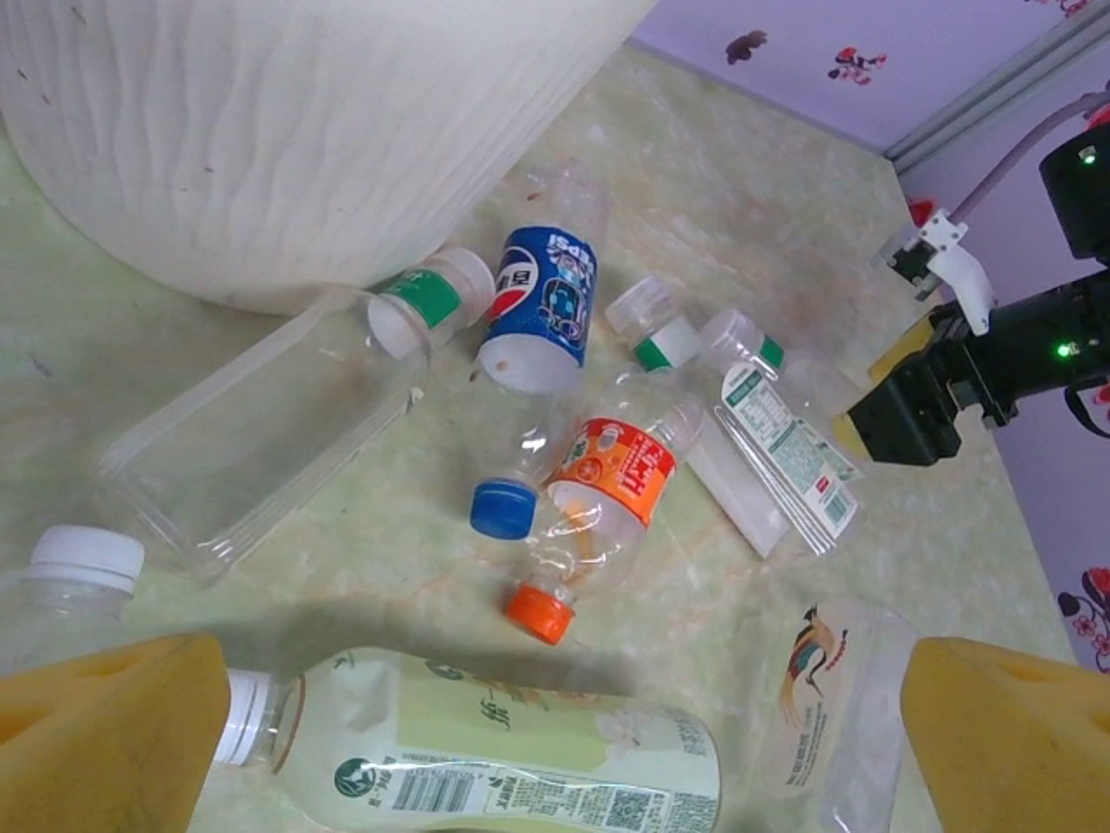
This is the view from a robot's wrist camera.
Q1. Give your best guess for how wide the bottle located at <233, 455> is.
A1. around 6.4 cm

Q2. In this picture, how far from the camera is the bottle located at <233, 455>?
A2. around 29.7 cm

